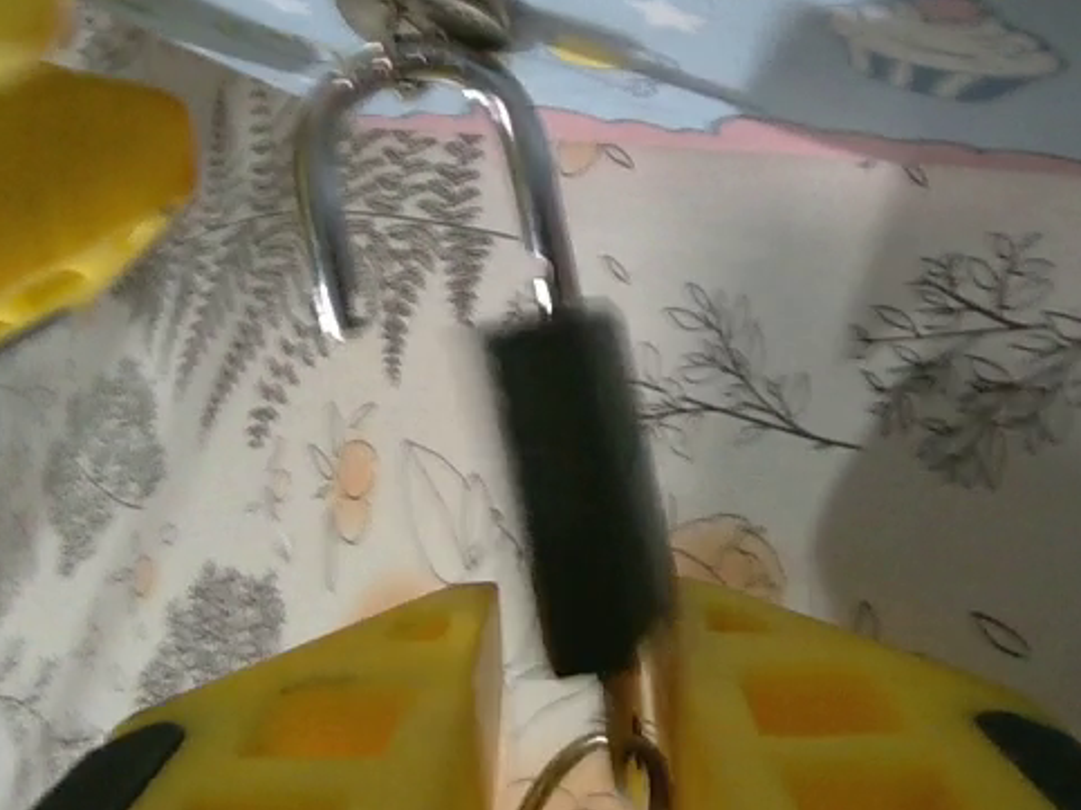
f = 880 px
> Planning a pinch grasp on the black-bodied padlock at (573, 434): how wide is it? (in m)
0.014 m
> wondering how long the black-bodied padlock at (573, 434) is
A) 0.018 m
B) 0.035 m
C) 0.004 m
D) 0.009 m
B) 0.035 m
